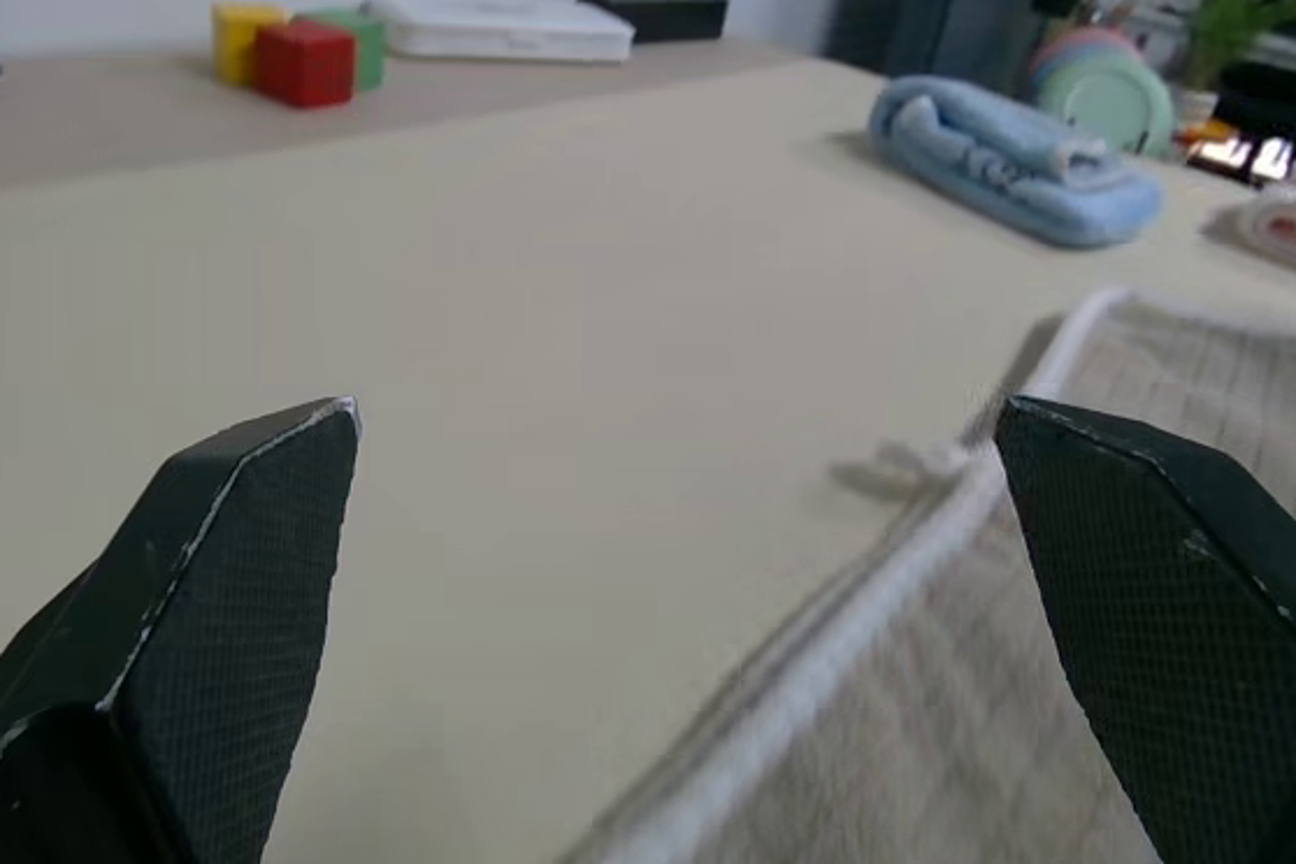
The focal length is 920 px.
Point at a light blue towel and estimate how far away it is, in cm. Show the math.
Pixel: (972, 142)
Edges: (882, 97), (1141, 227)
Apparent size = sqrt((1141 - 882)^2 + (227 - 97)^2) = 290 px
True size: about 17.7 cm
Depth = focal length * true size / apparent size = 920 * 17.7 / 290 = 56.2 cm
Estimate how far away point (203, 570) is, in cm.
6.6
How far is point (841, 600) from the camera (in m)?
0.225
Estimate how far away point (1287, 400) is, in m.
0.377
